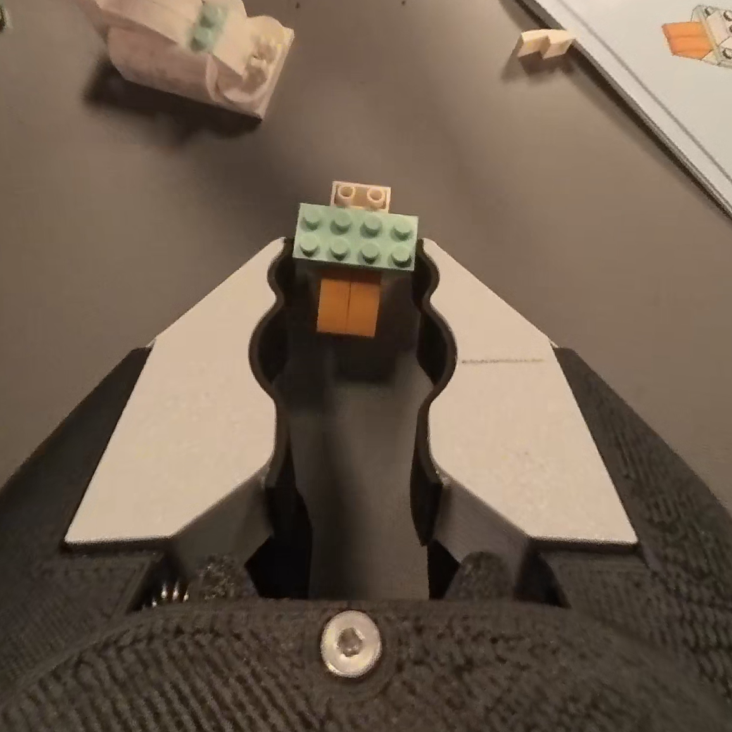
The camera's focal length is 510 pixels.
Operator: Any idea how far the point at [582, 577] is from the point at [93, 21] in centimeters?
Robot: 18.3cm.
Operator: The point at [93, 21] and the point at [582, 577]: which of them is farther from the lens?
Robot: The point at [93, 21].
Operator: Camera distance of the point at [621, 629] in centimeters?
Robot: 6.0cm.
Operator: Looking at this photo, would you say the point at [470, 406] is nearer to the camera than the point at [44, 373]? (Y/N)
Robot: Y.
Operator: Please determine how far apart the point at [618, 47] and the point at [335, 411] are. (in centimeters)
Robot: 14.6cm.
